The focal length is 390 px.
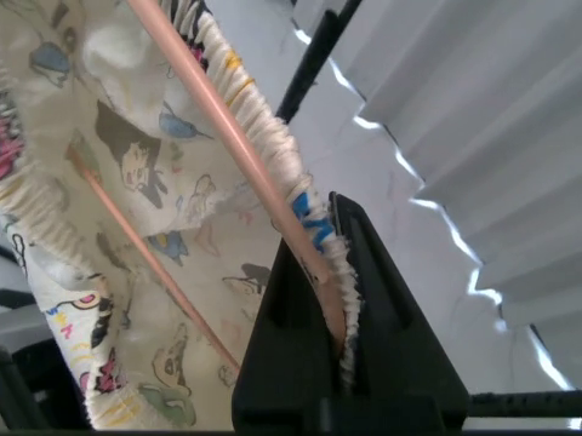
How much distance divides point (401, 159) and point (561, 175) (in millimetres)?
585

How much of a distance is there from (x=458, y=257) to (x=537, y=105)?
615 millimetres

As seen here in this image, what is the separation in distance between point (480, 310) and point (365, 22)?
1165 millimetres

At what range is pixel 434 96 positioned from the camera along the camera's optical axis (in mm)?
1390

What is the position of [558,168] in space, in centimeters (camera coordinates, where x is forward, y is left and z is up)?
(116.9, -80.0, 14.7)

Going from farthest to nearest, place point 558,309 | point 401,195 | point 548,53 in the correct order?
point 401,195 → point 558,309 → point 548,53

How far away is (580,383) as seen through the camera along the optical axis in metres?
1.373

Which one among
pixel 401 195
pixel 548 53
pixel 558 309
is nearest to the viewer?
pixel 548 53

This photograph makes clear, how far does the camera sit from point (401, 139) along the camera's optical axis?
1588mm

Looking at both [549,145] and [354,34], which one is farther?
[354,34]

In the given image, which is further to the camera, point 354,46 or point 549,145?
point 354,46

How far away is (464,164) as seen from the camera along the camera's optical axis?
137.7 centimetres

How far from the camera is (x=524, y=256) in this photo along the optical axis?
1.346 metres

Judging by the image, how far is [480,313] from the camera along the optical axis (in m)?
1.447

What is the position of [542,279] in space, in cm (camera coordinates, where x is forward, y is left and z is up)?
(130.1, -83.7, -20.4)

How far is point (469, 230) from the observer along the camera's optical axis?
1.511 m

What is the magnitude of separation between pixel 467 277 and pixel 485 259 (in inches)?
4.13

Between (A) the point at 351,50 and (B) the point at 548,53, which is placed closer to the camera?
(B) the point at 548,53

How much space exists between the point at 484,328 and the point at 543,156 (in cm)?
64.0

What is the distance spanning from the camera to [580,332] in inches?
51.15

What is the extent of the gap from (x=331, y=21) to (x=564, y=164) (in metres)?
0.905

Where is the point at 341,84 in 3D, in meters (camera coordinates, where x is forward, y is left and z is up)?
(1.688, -0.215, 0.577)

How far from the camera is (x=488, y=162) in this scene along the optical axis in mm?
1326
